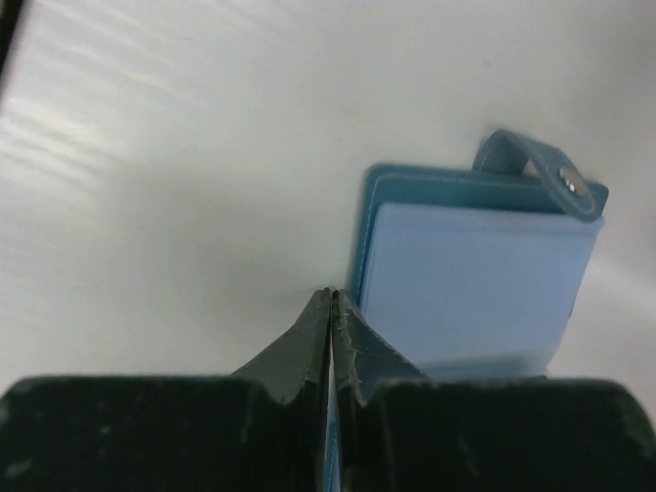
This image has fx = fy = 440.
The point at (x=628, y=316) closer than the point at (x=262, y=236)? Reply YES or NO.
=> NO
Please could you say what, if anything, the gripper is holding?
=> Nothing that can be clearly seen.
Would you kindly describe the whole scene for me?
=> A dark two-fingered gripper reaches in from the bottom of a slightly blurry view. Beyond its tips, a flat teal item with a paler blue panel and a riveted strap loop at one corner lies on a pale, smooth surface. A dark edge is also visible at the upper left.
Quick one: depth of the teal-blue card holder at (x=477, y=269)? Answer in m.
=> 0.164
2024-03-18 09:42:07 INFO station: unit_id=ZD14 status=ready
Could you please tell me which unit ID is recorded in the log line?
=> The unit ID recorded in the log line is ZD14.
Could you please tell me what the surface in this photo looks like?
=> It is a plain, smooth, whitish surface with some soft reflections on it.
